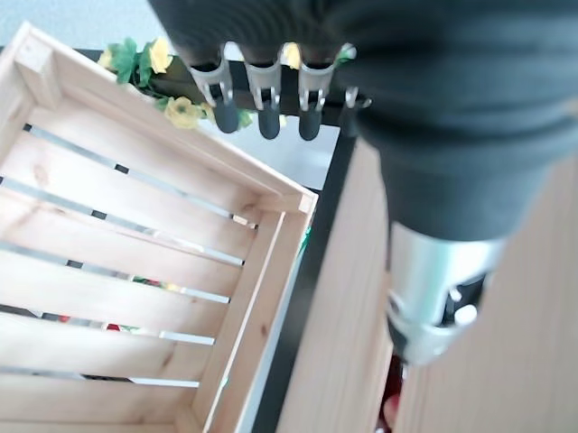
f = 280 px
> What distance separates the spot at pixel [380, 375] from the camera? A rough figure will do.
Its depth is about 0.12 metres.
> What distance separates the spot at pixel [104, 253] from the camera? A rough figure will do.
Its depth is about 0.37 metres.
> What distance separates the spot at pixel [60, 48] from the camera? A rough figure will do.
Its depth is about 0.24 metres.
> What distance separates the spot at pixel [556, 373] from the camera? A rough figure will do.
Its depth is about 0.08 metres.
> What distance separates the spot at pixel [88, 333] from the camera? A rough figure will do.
Its depth is about 0.36 metres.
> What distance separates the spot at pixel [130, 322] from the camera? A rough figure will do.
Its depth is about 0.38 metres.
